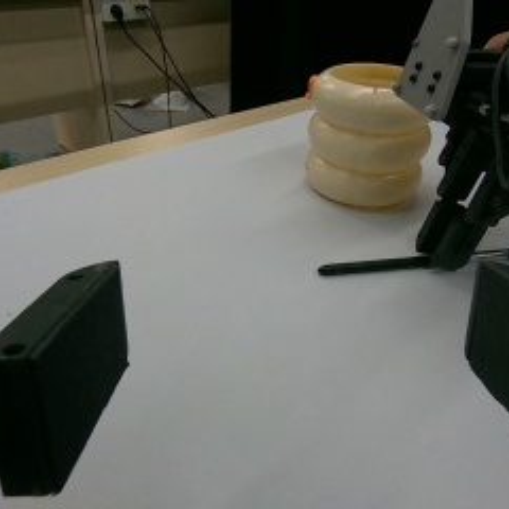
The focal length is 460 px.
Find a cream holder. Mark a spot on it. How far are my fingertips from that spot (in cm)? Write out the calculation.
Where the fingertips would meet: at (300, 285), depth ≈ 11.4 cm
Cream holder: at (367, 132), depth ≈ 35.2 cm
Ahead = object depth - fingertip depth = 35.2 - 11.4 = 23.8 cm
Right of the fingertips ≈ 7.2 cm
Down from the fingertips ≈ -10.1 cm
Straight-line distance = √(ahead² + right² + down²) = √(23.8² + 7.2² + (-10.1)²) = 26.8 cm
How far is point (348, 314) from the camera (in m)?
0.284
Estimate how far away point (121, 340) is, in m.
0.098
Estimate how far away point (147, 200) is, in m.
0.392
